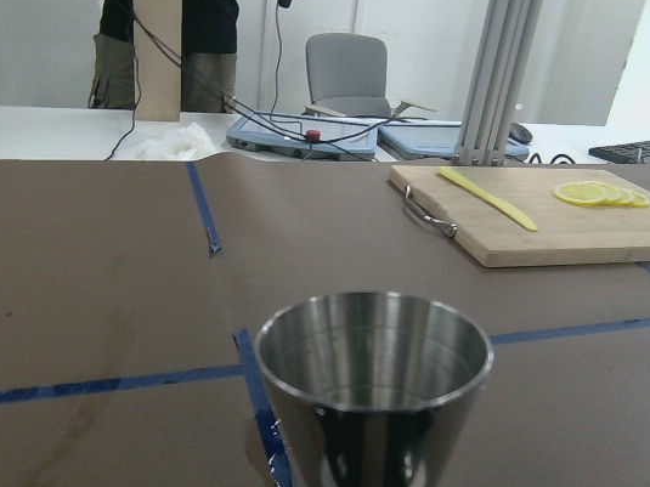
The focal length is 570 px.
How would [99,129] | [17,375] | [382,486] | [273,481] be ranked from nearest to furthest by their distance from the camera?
[382,486] → [273,481] → [17,375] → [99,129]

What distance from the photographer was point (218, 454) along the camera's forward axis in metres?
0.284

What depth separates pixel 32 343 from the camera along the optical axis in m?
0.346

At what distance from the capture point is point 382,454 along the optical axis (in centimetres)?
18.3

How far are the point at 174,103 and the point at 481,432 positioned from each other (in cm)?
108.3

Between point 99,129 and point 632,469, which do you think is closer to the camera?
point 632,469

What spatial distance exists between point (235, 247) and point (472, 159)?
1.359ft

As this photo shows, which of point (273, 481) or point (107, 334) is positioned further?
point (107, 334)

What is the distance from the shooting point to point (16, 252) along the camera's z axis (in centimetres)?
44.6

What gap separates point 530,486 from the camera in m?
0.287

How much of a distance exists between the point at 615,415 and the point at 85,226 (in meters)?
0.434

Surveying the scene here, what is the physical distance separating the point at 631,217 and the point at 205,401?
51.3cm

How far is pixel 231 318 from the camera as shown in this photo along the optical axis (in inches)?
15.50

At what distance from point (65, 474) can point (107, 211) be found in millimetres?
314

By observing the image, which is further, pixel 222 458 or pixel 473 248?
pixel 473 248

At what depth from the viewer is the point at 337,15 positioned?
8.352 feet

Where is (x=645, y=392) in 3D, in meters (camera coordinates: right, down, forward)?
(0.207, 0.096, 0.366)

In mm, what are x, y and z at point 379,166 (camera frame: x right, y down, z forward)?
(73, -102, 751)

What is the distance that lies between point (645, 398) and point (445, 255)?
0.676ft

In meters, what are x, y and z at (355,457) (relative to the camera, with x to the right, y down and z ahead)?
(0.010, 0.069, 0.185)

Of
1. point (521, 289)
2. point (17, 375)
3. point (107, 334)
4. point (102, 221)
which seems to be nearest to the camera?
point (17, 375)

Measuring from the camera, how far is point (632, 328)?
1.443ft

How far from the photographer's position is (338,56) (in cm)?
222.3
